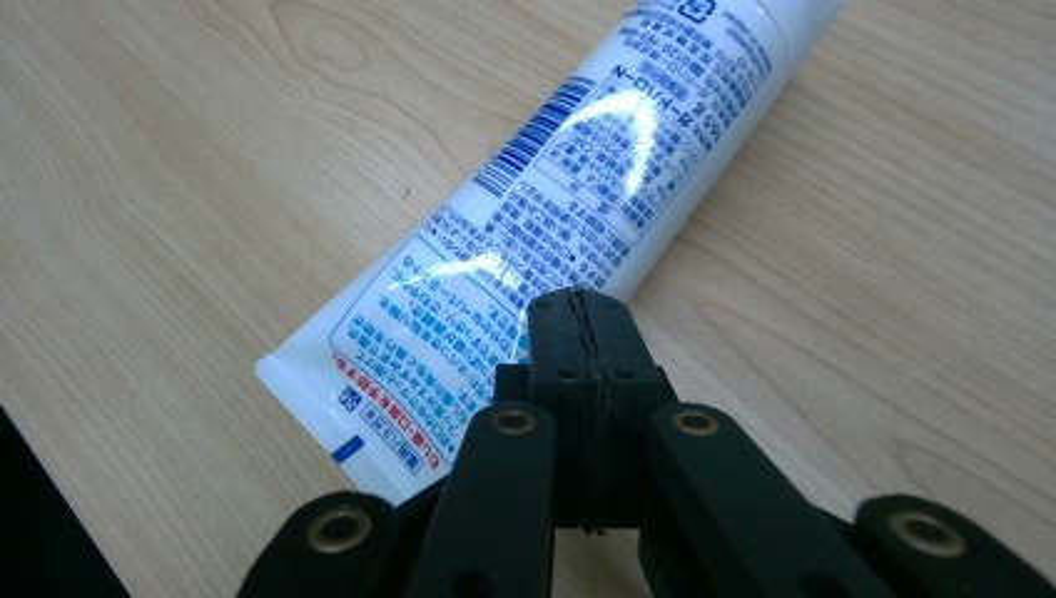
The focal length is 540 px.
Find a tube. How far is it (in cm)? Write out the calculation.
Location: (561, 213)
Edge pixels: (505, 144), (637, 283)
Apparent span = √((637 − 505)² + (283 − 144)²) = 192 px
Real span ≈ 4.1 cm
Distance = focal length × real span / apparent span = 540 × 4.1 / 192 = 11.5 cm
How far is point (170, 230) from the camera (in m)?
0.151
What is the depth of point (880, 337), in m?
0.122
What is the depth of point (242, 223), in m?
0.149
